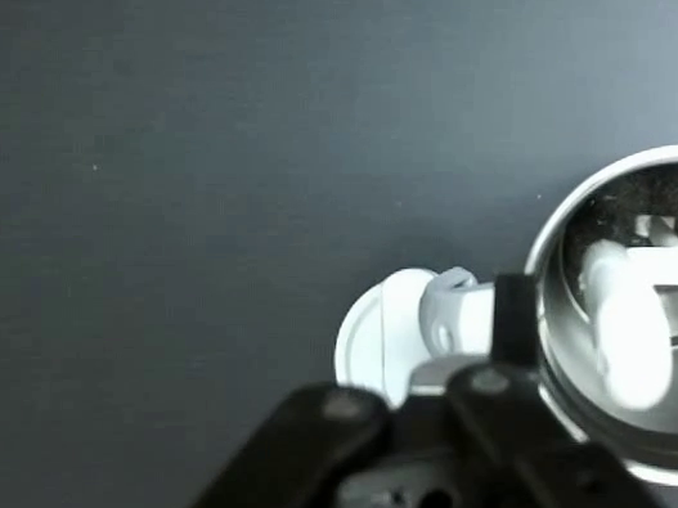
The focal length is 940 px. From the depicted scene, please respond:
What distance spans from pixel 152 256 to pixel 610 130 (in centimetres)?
25.1

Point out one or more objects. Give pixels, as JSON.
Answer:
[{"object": "brush handle", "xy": [633, 340]}]

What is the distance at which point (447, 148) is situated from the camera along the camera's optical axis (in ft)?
1.565

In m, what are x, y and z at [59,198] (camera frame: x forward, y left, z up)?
(0.546, 0.146, 0.030)

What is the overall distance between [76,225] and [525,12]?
0.266m

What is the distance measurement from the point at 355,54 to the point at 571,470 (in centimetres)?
41.3

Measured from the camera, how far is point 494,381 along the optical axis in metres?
0.124

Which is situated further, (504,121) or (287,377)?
(287,377)

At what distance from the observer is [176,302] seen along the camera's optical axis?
529mm

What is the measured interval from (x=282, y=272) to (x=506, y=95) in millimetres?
149

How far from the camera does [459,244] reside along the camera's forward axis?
1.570ft

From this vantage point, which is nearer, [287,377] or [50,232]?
[287,377]

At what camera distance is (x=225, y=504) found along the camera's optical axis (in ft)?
0.338

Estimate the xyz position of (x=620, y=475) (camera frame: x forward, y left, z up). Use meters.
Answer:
(0.094, -0.029, -0.023)

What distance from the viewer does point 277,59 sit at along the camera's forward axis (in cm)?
50.2

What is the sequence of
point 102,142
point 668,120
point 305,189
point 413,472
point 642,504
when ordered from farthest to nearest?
point 102,142 → point 305,189 → point 668,120 → point 413,472 → point 642,504

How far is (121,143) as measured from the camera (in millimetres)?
533

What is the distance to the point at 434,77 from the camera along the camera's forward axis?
47.7 centimetres
